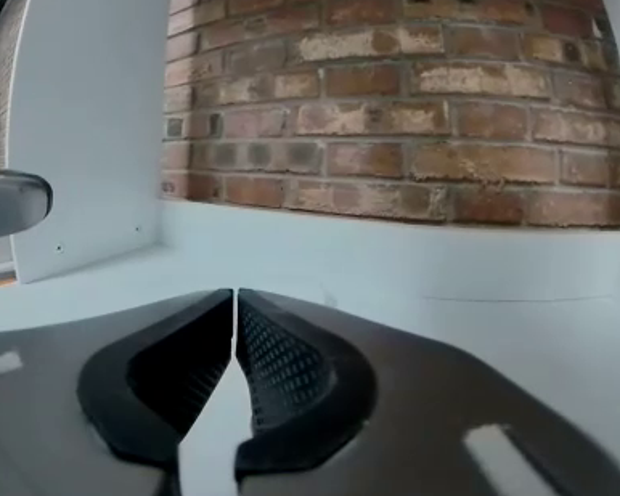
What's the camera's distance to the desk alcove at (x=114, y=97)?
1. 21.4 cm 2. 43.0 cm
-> 1
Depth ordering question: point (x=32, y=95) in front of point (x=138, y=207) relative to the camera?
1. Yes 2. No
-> 1
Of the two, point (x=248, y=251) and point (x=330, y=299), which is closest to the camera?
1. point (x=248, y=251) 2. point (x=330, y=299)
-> 2
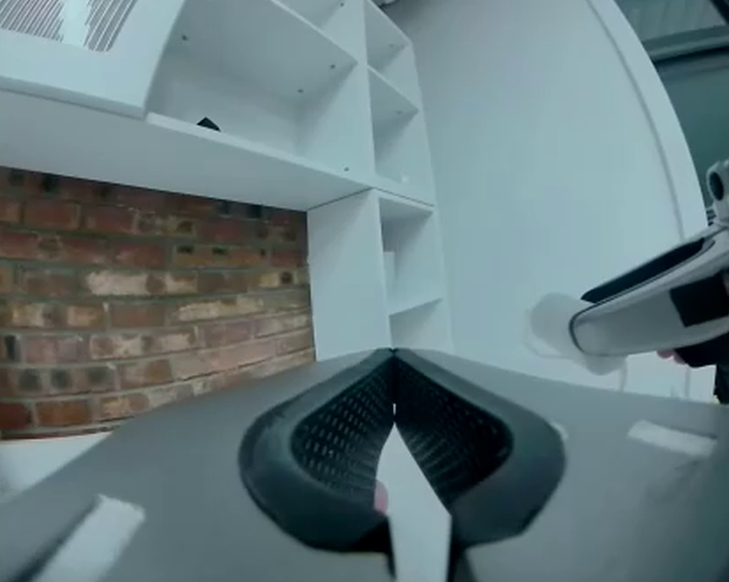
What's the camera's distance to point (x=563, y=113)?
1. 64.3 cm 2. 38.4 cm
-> 1
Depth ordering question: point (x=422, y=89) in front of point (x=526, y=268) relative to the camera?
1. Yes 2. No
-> 2
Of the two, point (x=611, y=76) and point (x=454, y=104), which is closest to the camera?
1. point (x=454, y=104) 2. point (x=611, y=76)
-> 2
